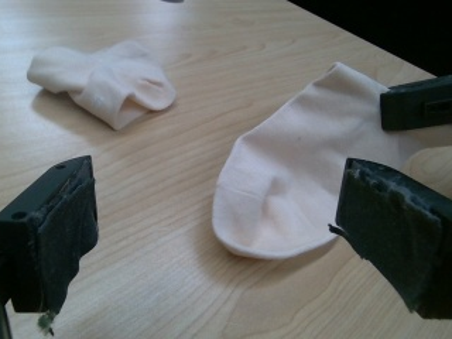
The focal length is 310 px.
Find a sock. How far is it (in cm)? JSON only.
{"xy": [115, 81], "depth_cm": 20.4}
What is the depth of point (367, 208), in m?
0.084
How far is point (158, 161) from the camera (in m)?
0.196
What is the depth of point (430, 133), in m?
0.179
